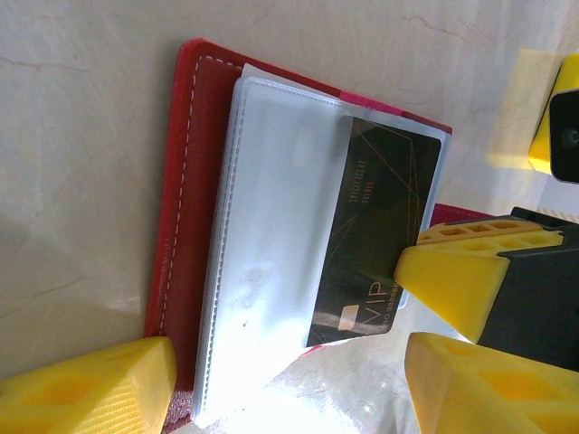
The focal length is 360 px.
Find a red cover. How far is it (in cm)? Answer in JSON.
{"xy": [208, 70], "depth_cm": 7.5}
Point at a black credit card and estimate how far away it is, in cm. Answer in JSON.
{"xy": [391, 162], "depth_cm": 12.5}
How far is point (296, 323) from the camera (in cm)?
11.7
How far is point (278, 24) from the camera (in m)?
0.090
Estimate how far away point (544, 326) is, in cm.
13.1
